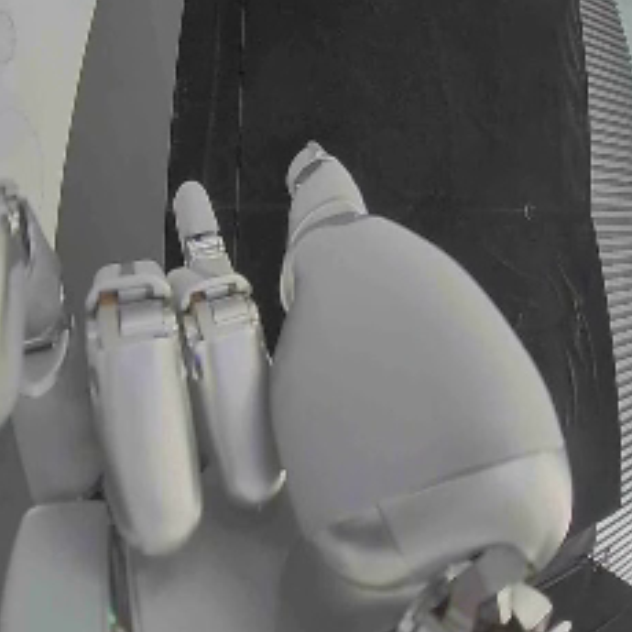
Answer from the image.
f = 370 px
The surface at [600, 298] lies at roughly 1079 mm from the camera.
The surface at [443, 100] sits 962 mm from the camera.
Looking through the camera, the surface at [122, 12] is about 293 mm away.
